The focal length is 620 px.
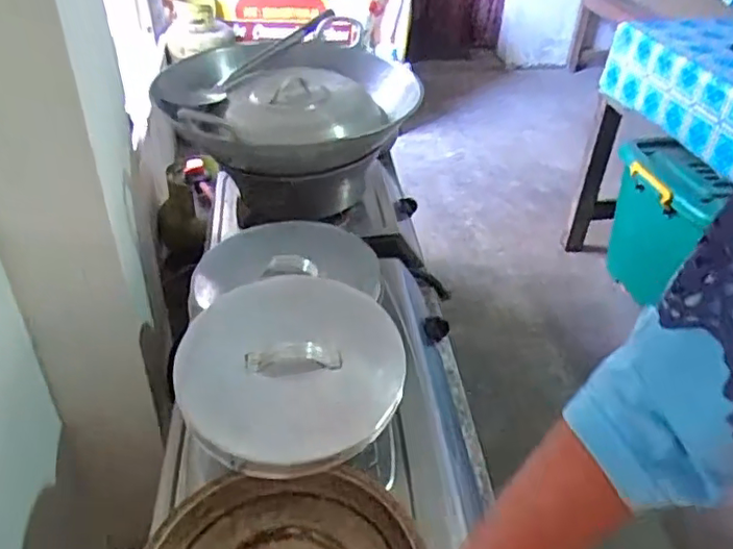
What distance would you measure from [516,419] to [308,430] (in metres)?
0.921

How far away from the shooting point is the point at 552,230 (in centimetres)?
197.9

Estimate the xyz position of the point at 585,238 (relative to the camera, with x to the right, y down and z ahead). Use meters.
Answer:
(0.674, -0.113, 1.923)

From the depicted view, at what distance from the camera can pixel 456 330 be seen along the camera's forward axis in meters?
1.637

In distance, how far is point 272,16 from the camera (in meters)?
2.589

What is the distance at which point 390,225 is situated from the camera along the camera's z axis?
1146 mm

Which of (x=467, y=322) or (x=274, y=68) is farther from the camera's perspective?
(x=467, y=322)

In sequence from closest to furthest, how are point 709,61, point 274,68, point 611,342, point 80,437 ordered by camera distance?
point 80,437 → point 274,68 → point 709,61 → point 611,342

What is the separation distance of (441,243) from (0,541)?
53.64 inches

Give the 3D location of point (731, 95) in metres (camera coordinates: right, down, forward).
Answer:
(0.712, -0.350, 1.226)

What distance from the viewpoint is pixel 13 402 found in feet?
2.933

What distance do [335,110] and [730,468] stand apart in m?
0.839

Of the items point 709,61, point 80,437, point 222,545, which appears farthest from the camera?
point 709,61

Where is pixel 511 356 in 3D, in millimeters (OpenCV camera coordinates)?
(371, 211, 1591)

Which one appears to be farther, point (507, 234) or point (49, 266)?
point (507, 234)

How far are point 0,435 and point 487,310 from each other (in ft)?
3.931

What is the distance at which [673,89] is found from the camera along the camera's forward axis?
1.347m

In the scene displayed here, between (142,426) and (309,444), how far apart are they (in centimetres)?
52.0

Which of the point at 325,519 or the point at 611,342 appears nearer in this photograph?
the point at 325,519

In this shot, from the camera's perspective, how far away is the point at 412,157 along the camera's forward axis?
2394 mm

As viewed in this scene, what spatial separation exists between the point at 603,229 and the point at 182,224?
125.5 centimetres

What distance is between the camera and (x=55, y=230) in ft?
2.739

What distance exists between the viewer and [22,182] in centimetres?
78.9
